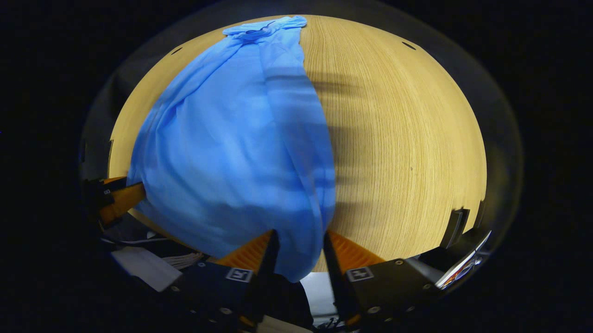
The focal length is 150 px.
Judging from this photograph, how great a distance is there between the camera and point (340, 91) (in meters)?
0.143

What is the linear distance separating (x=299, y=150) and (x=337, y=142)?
3.9 cm

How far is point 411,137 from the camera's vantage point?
0.435ft

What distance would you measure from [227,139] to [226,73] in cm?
12.1

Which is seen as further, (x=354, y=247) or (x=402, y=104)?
(x=402, y=104)

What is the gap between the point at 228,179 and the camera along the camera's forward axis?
13.5 cm

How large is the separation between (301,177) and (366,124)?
0.093m

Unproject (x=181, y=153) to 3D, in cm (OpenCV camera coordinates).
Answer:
(-13.9, -2.3, 13.7)

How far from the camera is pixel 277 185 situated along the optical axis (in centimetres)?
13.1

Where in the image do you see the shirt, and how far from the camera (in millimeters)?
[231,153], 135 millimeters

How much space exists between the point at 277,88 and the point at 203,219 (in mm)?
181

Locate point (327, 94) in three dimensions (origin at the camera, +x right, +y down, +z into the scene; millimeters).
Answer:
(33, -96, 143)

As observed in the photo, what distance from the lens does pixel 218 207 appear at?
0.442ft

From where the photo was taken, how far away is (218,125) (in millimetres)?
137

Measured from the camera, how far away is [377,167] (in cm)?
13.1

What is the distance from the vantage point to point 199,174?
136mm

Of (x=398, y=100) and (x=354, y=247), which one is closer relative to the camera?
(x=354, y=247)
